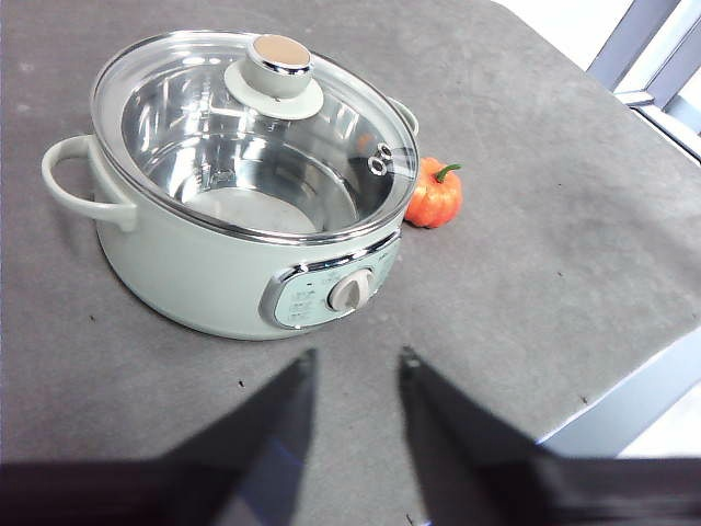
in-plane offset from the gripper's centerline to the lid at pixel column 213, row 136	Left by 13cm, up by 2cm
the pot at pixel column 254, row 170 left/right of gripper	Left
L/R of the orange pumpkin w.r.t. gripper	Right
TCP advance needed to reach the orange pumpkin	41cm
TCP to the pot along tool axis	38cm
distance from camera to the lid	45cm
